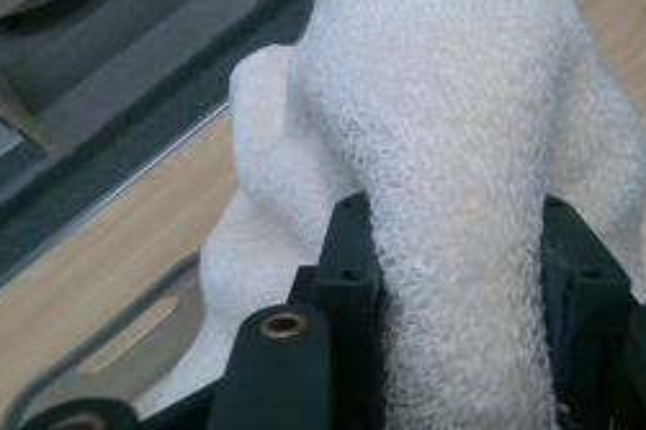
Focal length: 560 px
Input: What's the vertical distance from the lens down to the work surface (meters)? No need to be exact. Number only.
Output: 0.42
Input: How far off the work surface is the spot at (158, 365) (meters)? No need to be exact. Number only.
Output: 0.02
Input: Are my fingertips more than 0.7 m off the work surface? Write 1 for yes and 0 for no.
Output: 0.
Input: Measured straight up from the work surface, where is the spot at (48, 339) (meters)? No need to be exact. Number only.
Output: 0.00
